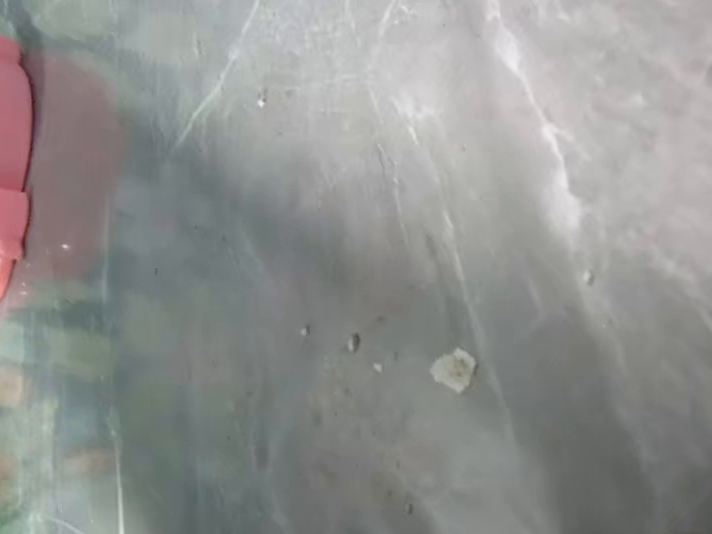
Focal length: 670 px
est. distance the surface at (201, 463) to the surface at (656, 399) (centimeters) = 15.1
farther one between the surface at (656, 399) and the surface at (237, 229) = surface at (237, 229)
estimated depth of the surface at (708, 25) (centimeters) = 11.0
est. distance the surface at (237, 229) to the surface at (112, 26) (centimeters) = 15.4
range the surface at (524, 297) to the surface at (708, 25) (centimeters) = 5.6
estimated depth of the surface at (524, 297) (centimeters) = 13.0
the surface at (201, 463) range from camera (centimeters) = 21.5
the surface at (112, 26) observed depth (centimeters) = 33.3
